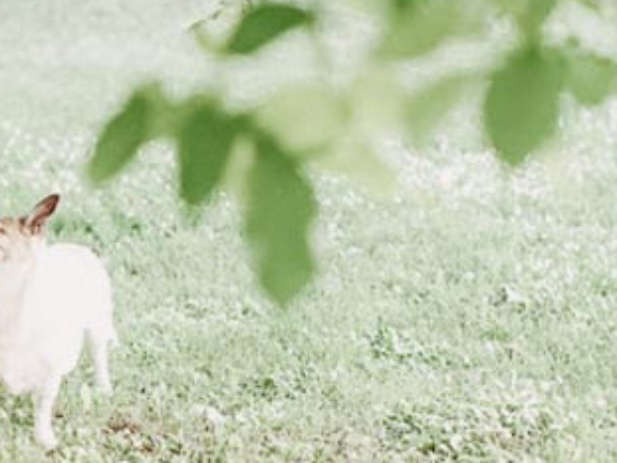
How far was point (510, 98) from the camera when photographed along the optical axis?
3.91 feet

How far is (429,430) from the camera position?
3580mm

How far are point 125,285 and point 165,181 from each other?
38.0 inches

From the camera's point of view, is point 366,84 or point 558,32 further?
point 558,32

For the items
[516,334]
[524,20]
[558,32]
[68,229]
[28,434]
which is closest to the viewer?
[524,20]

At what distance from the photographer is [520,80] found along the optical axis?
46.9 inches

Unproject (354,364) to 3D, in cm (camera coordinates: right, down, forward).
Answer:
(12, 36, 396)

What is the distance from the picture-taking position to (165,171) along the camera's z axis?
559 cm

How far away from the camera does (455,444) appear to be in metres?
3.50

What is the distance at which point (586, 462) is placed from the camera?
3428 millimetres

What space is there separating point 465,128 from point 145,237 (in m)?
1.93

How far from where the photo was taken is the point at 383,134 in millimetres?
1323

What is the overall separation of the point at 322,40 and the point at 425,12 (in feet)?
0.81

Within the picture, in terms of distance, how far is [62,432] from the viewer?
3501 millimetres

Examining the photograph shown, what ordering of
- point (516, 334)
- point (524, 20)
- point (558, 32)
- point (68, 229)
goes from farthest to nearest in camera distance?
point (68, 229) > point (516, 334) > point (558, 32) > point (524, 20)

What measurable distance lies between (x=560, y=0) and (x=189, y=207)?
0.40 meters

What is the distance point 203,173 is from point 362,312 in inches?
118

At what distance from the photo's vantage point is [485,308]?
4.33 meters

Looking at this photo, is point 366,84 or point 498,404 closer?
point 366,84

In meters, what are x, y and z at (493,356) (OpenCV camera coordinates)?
(0.50, 0.34, 4.02)

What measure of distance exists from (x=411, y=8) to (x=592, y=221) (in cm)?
405

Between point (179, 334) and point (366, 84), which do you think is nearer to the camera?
point (366, 84)

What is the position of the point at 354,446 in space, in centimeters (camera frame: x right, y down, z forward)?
(11, 51, 351)
